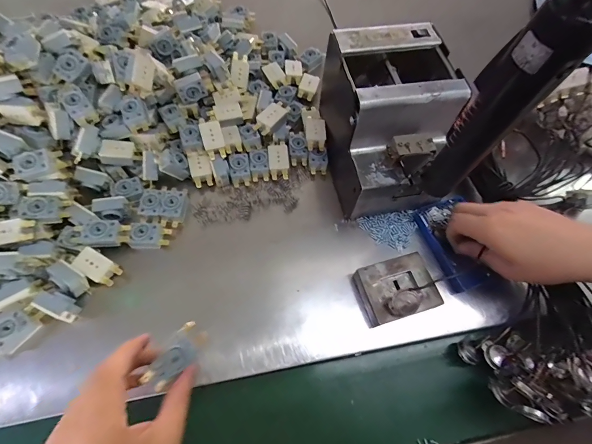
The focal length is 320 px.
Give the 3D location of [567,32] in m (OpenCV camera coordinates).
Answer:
(0.148, -0.104, 0.172)

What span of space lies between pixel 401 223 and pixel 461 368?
0.18m

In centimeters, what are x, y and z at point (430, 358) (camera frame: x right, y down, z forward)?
(15.6, 15.8, 36.7)

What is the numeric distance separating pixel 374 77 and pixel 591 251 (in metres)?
0.29

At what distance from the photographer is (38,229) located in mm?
371

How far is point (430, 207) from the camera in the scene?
0.42m

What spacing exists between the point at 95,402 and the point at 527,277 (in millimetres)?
390

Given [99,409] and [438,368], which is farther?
[438,368]

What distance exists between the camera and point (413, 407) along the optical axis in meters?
0.34

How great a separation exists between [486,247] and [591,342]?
0.15 metres

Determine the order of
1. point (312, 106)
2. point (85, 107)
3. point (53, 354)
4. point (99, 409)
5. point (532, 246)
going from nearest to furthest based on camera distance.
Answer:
point (99, 409) < point (532, 246) < point (53, 354) < point (85, 107) < point (312, 106)

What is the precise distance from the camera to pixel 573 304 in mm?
336

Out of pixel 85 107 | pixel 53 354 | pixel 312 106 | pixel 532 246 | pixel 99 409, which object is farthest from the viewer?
pixel 312 106

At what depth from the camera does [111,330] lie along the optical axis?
0.36 m

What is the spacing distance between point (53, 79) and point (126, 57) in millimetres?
94

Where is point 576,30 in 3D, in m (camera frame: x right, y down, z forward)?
(0.150, -0.102, 0.168)

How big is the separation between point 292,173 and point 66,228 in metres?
0.29

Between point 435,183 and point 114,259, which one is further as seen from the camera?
point 114,259

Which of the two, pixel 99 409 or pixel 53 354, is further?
pixel 53 354

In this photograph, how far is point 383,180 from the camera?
0.35 metres

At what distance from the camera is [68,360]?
0.34m

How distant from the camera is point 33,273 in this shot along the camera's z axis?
13.64 inches

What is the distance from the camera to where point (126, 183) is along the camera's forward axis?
1.343ft
